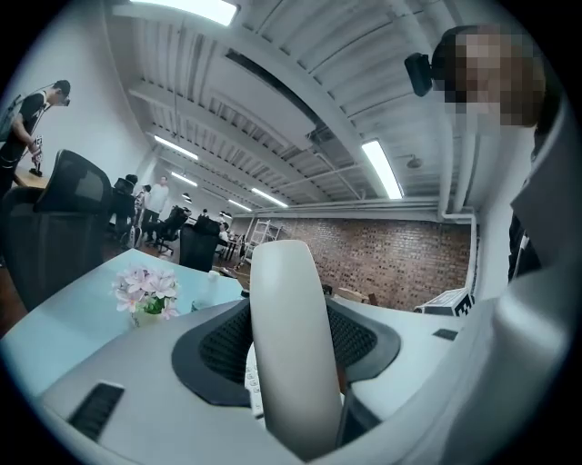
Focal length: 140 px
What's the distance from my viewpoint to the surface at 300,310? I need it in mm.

83mm

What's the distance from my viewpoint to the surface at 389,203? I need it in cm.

225.7cm

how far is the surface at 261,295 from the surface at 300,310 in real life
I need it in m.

0.029m

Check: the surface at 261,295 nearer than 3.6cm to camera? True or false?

False

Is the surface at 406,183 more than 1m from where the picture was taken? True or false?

True

